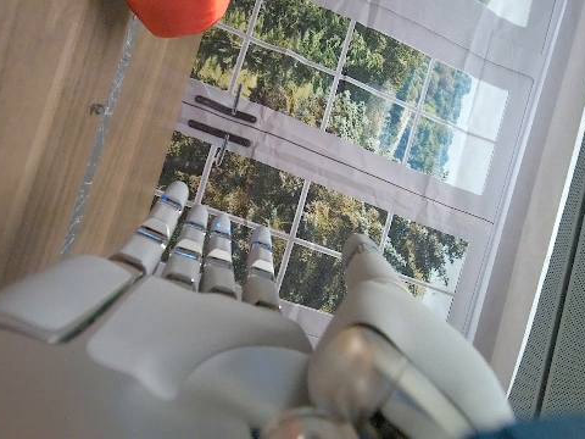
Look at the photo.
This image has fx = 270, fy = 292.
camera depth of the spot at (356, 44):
606 millimeters
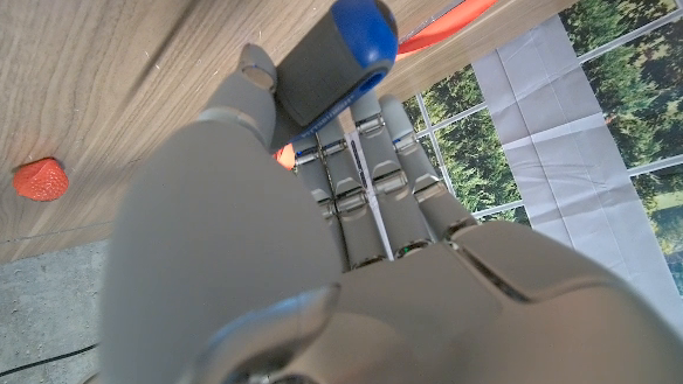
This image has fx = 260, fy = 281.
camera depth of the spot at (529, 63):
512 millimeters
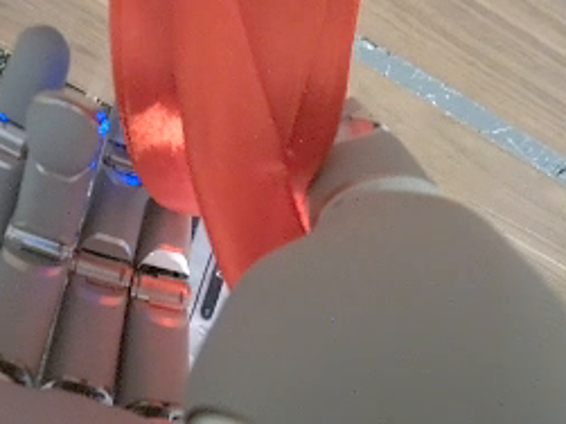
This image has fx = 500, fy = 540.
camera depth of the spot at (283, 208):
93 millimeters
